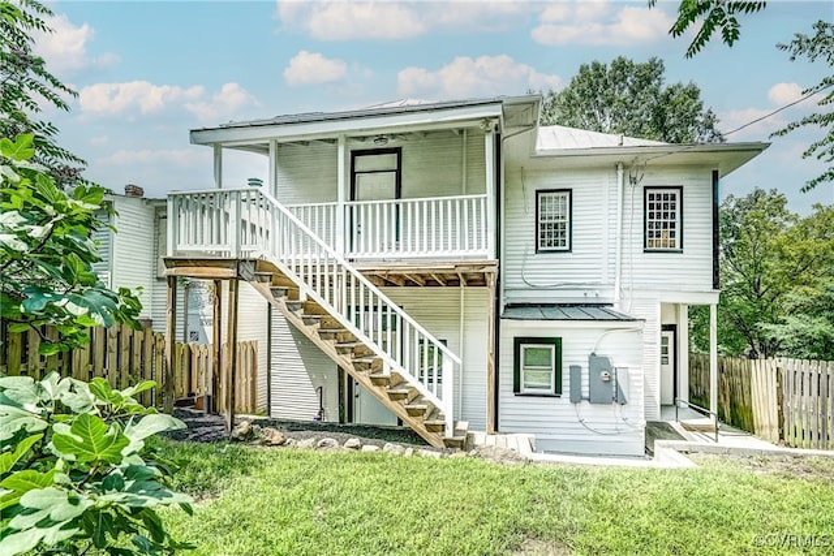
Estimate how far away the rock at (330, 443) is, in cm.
640.2
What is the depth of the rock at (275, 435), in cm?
650.8
